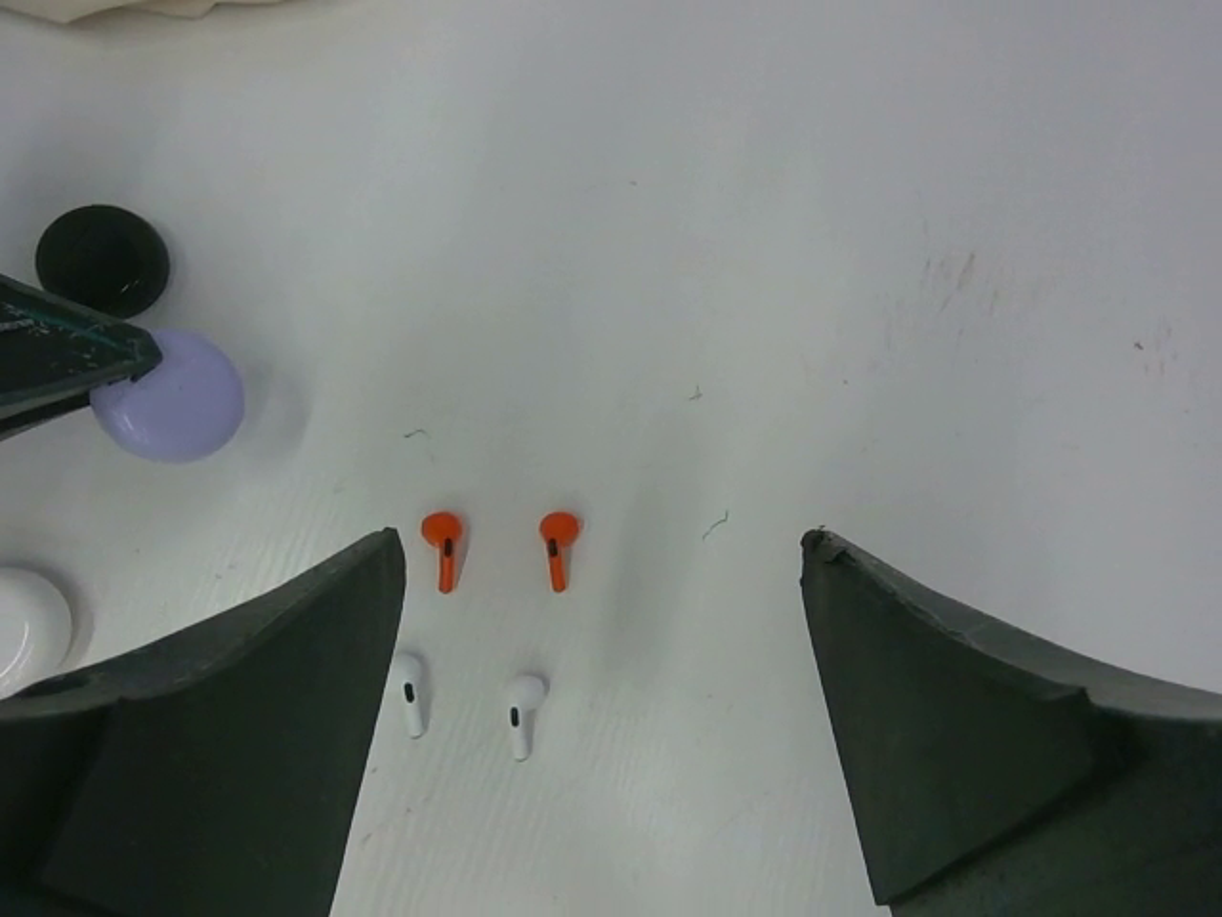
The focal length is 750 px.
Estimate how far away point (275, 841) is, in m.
0.092
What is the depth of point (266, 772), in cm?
8.9
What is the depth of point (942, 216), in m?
0.368
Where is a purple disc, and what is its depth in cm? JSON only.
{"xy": [180, 411], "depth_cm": 25.9}
